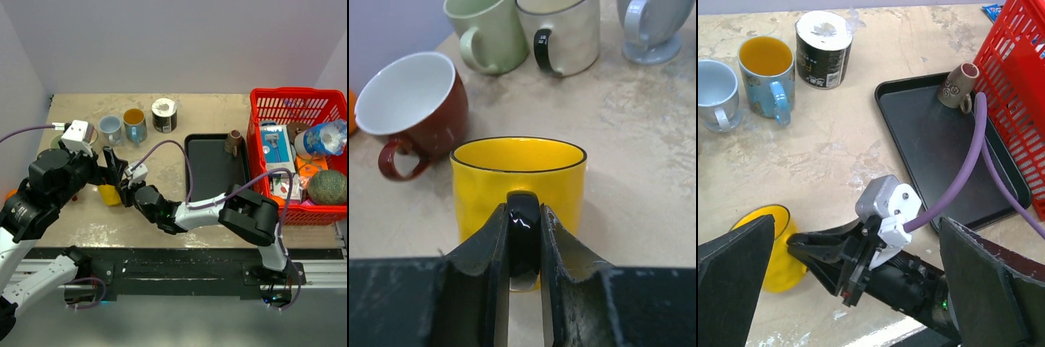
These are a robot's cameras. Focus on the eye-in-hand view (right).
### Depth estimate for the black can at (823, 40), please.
From the viewpoint of this photo, the black can at (823, 40) is 19.1 inches away.

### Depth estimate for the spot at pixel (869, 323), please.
From the viewpoint of this photo, the spot at pixel (869, 323) is 16.8 inches away.

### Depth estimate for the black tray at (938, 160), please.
From the viewpoint of this photo, the black tray at (938, 160) is 22.5 inches away.

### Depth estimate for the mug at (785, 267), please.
From the viewpoint of this photo, the mug at (785, 267) is 13.6 inches away.

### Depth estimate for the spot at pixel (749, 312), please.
From the viewpoint of this photo, the spot at pixel (749, 312) is 4.6 inches away.

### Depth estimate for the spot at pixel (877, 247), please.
From the viewpoint of this photo, the spot at pixel (877, 247) is 9.0 inches away.

